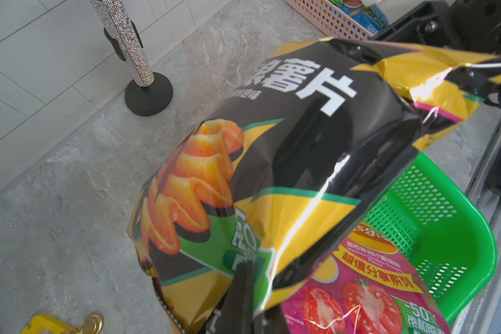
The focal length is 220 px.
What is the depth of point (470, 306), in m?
0.36
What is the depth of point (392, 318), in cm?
20.4
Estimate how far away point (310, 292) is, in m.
0.21
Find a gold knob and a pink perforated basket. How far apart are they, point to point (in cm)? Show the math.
Gold knob: at (96, 319), depth: about 35.8 cm
Pink perforated basket: at (313, 6), depth: about 57.3 cm
Offset across the image: about 72.1 cm
Depth offset = 57.3 - 35.8 = 21.5 cm
Total distance = sqrt(offset across the image^2 + depth offset^2) = sqrt(72.1^2 + 21.5^2) = 75.2 cm
